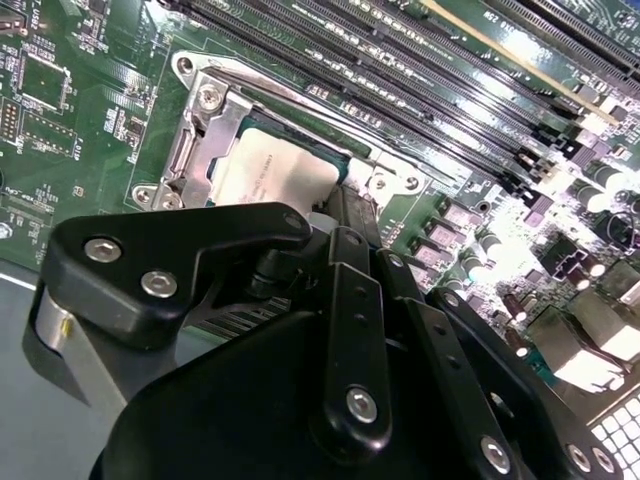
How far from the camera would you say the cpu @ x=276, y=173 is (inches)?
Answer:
Approximately 5.9in.
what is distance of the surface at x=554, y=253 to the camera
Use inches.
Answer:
Approximately 6.7in.
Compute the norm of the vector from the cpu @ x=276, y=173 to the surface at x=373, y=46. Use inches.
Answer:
Approximately 2.2in.
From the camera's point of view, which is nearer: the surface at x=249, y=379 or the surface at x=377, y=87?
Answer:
The surface at x=249, y=379.
